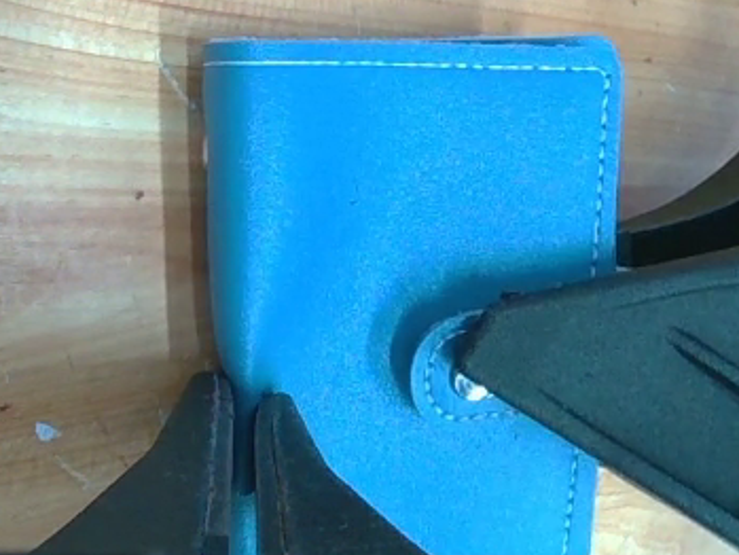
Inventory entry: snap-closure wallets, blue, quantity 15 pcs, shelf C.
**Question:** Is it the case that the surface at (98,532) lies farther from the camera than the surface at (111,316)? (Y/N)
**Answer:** N

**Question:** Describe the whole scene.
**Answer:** A blue, leather-like case with pale stitching and a rounded snap tab lies on a light wooden surface. Dark gripper jaws reach in from the bottom left, and another dark object extends over the case from the right.

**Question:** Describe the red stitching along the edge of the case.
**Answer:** The stitching is white or pale, not red.

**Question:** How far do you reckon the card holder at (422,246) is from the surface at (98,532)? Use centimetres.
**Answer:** 7.6 cm

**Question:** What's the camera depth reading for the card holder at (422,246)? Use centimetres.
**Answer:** 14.5 cm

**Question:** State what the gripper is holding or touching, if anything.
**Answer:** The gripper's jaws are at the left edge of a blue, wallet-like case, which seems to sit between their tips.

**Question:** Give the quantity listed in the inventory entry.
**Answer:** The listed quantity is 15 pcs.

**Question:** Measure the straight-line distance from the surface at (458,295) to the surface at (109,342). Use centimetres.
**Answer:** 5.6 cm

